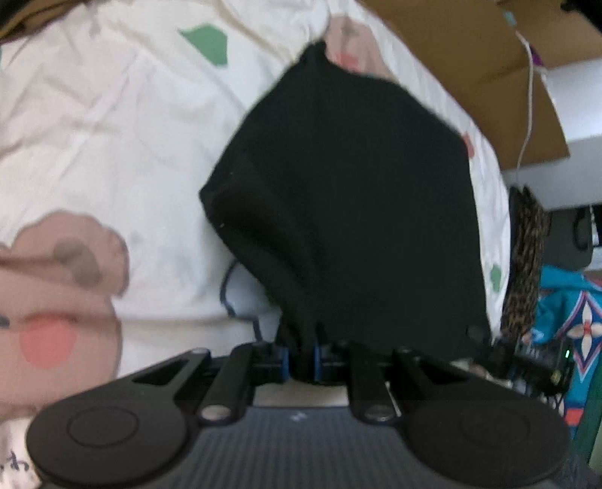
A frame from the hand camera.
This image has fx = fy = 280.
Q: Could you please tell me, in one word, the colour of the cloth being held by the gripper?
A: Black
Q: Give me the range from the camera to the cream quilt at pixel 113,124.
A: ~124 mm.
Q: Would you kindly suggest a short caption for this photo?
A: Gripper holding fabric over a printed sheet
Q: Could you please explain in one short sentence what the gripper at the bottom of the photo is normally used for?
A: It is normally used for grasping and moving objects.
